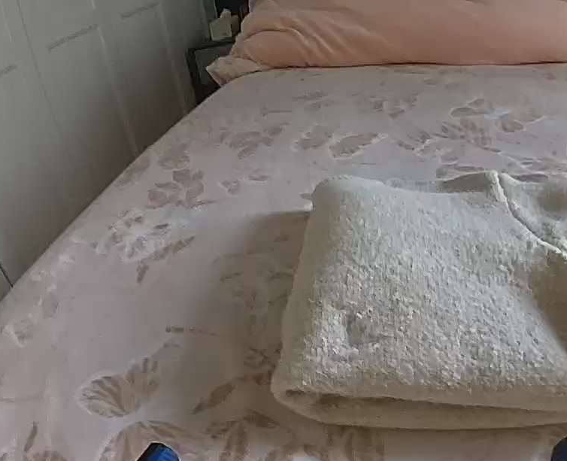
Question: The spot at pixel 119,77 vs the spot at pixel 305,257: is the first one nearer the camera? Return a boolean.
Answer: False

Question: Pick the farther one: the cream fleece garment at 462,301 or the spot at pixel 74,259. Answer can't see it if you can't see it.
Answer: spot at pixel 74,259

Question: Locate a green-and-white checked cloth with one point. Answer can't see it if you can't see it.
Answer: can't see it

